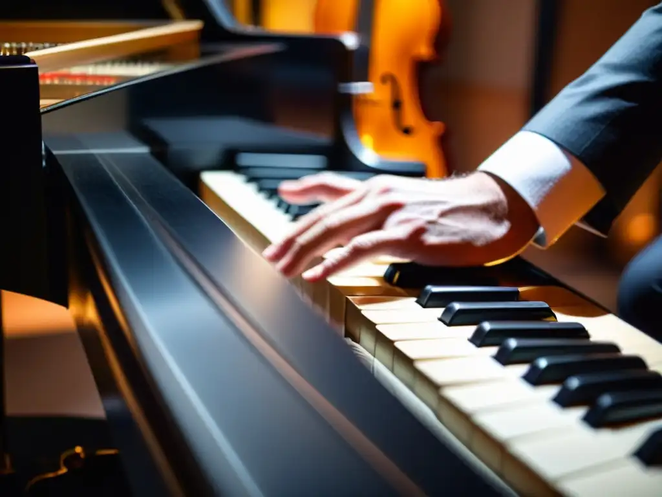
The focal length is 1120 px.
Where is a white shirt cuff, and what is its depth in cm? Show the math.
Location: (545, 182)
Edge pixels: (504, 143), (582, 216)
Size in pixels = √((582 - 504)² + (216 - 143)²) = 107 px
True size ≈ 7.5 cm
Distance from the camera = focal length · true size / size in pixels = 1120 · 7.5 / 107 = 78.5 cm
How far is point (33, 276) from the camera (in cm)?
72.7
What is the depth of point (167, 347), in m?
0.52
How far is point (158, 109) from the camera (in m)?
1.02
